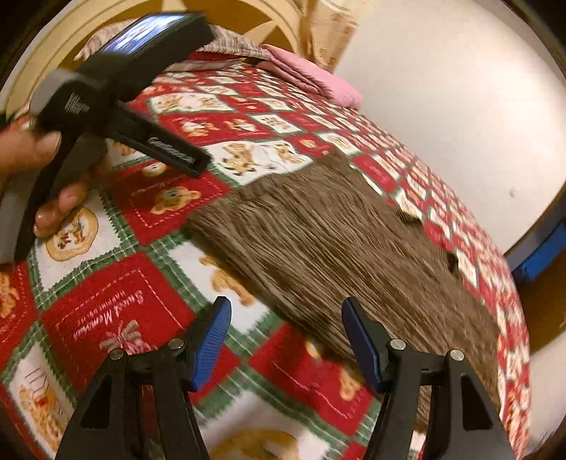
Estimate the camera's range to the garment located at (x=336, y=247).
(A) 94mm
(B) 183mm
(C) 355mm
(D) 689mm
(B)
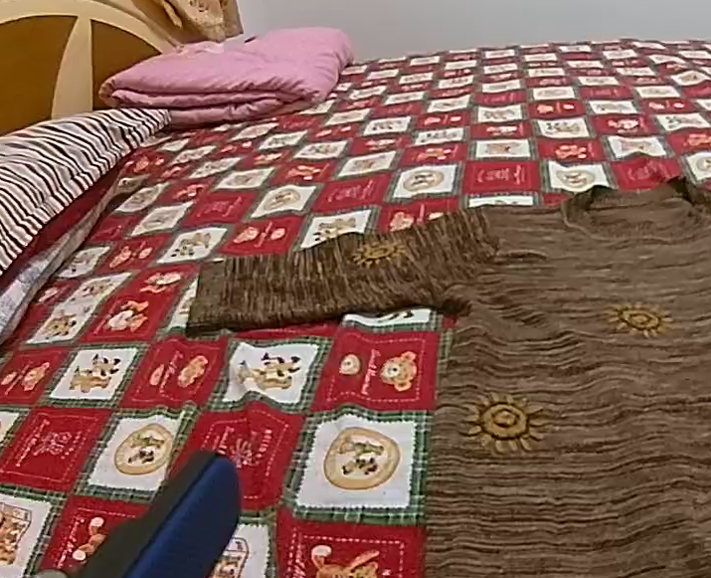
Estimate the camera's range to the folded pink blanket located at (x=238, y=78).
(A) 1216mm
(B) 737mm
(A)
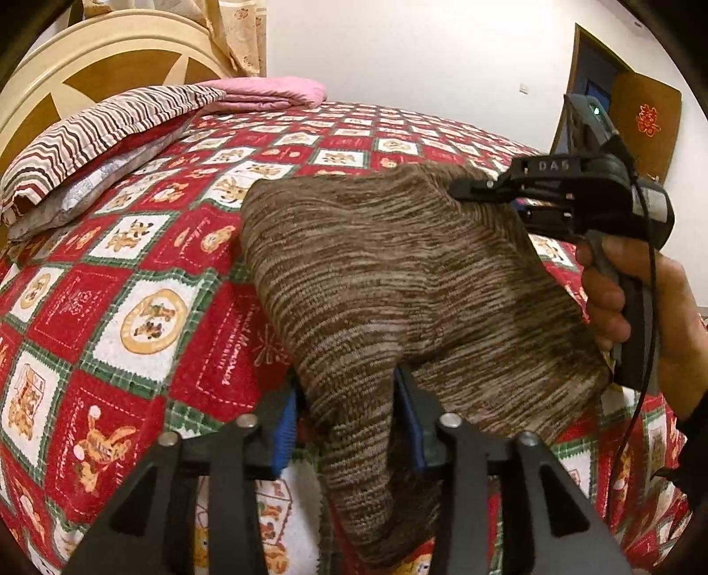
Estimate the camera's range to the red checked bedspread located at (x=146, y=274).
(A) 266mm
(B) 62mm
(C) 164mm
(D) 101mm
(C)
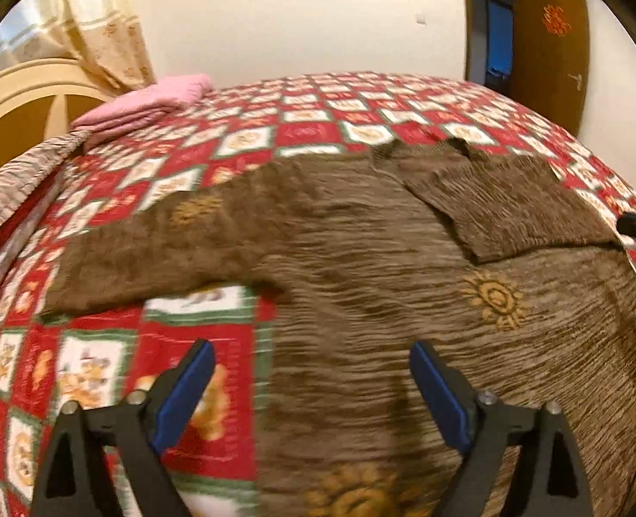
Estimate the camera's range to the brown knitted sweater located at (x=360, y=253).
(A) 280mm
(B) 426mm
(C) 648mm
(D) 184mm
(D)
